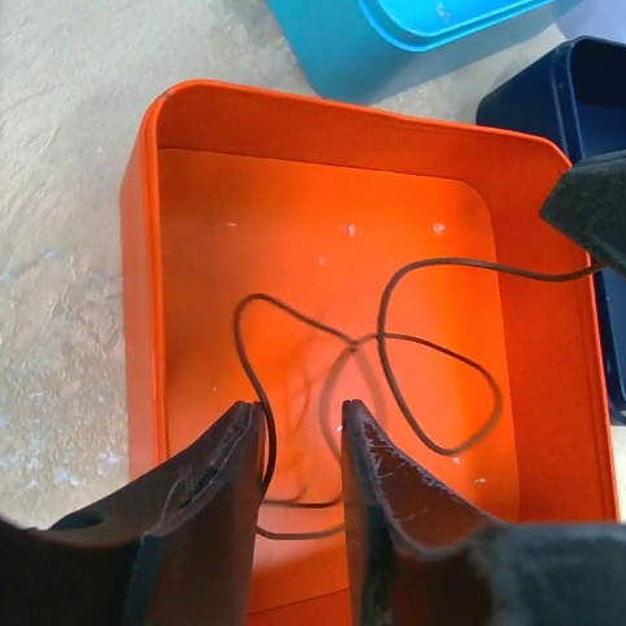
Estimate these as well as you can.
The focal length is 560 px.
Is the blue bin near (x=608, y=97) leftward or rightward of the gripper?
right
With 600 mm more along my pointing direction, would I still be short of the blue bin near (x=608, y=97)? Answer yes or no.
no
